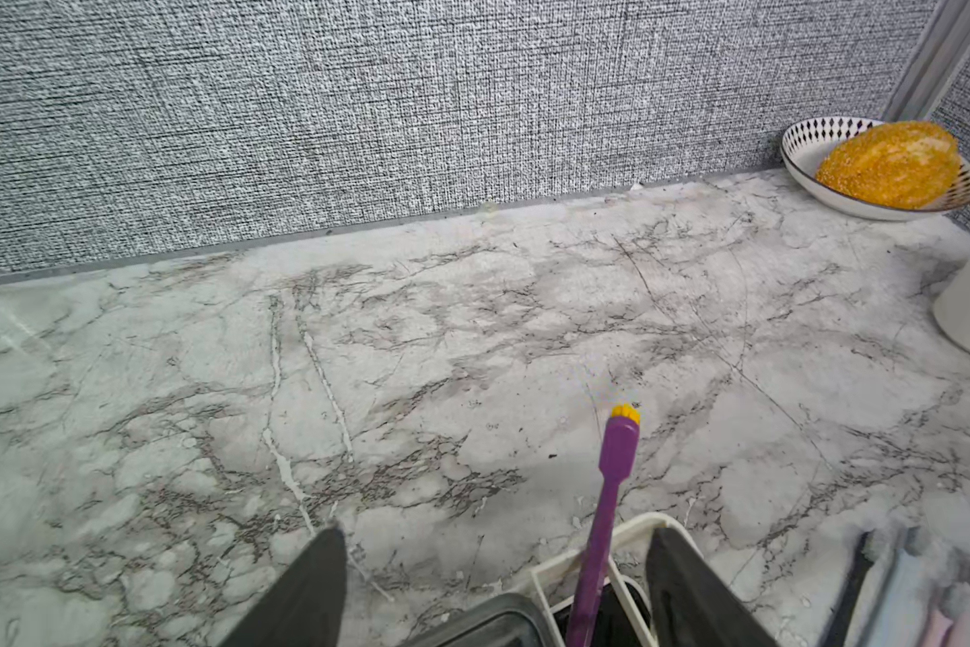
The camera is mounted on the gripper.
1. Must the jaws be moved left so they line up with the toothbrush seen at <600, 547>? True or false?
False
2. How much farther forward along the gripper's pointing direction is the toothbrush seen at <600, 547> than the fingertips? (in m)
0.06 metres ahead.
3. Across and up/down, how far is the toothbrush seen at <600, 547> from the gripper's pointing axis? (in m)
Go 0.05 metres right and 0.08 metres down.
